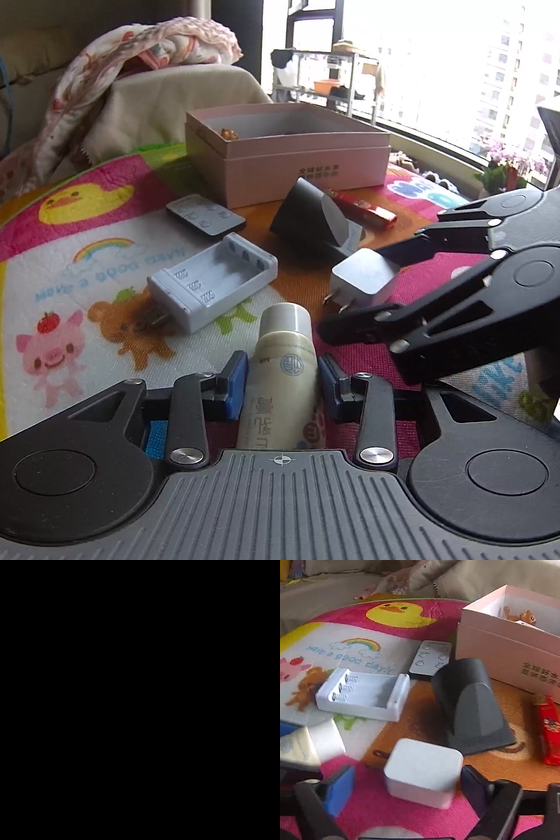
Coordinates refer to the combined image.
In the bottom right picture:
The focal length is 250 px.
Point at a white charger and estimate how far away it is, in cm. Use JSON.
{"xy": [422, 771], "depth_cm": 13.1}
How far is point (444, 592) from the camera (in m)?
0.479
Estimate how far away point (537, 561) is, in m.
0.376
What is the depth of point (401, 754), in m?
0.139
